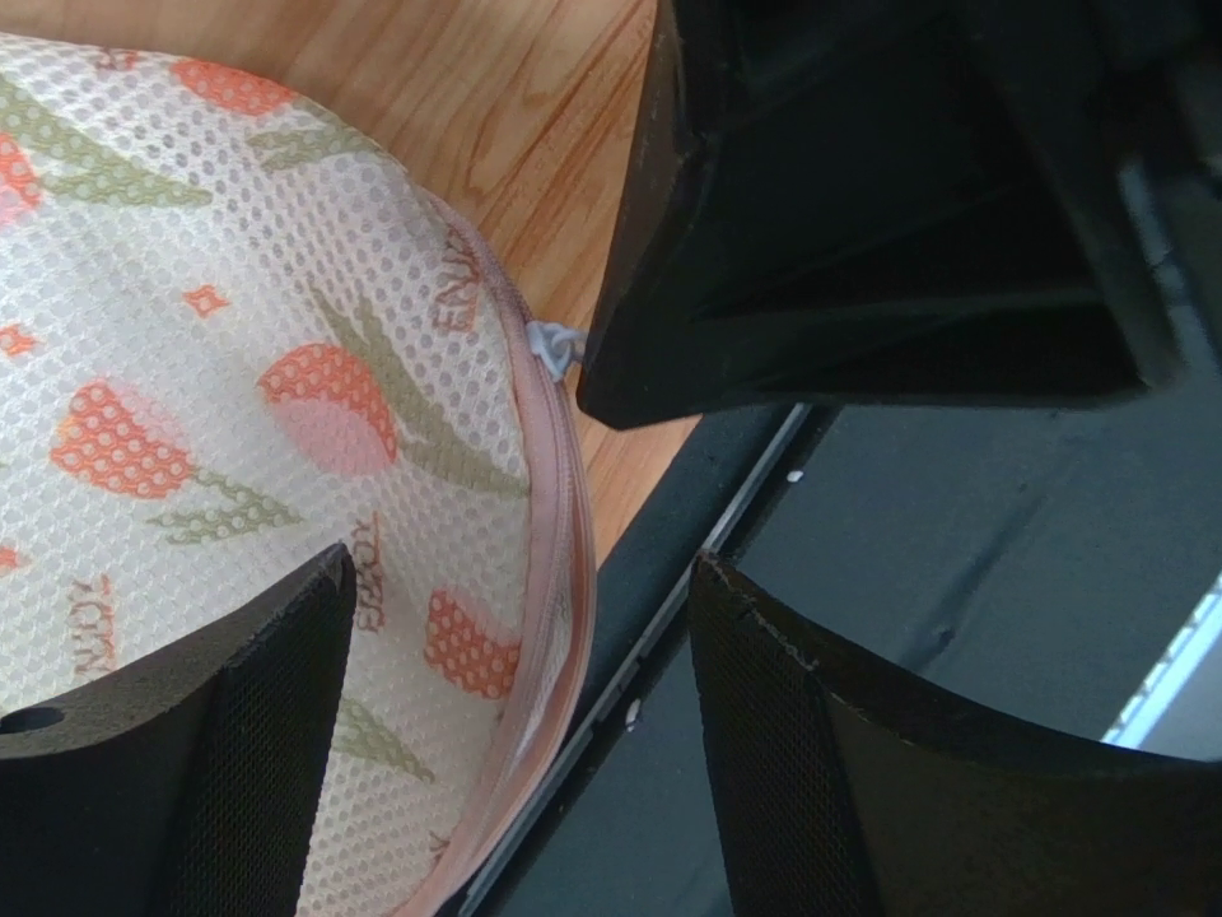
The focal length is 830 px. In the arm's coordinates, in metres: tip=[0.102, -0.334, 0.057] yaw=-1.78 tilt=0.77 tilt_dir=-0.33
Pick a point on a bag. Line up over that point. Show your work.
Bag: at (119, 352)
Where the gripper would land: (518, 572)
Error right in the picture ≈ -0.069 m
Error up in the picture ≈ 0.039 m
Picture right, in the arm's axes = (cos(yaw), sin(yaw)) = (cos(-1.78), sin(-1.78)) = (-0.208, -0.978)
Picture up, in the arm's axes = (-sin(yaw), cos(yaw)) = (0.978, -0.208)
Move = error right · picture right + error up · picture up = -0.069 · (-0.208, -0.978) + 0.039 · (0.978, -0.208) = (0.052, 0.059) m
New position = tip + move = (0.102, -0.334) + (0.052, 0.059) = (0.154, -0.275) m
Length of the move = √(0.052² + 0.059²) = 0.079 m
Lined up to begin with (within 0.02 m)? 0.079 ≥ 0.02, so no
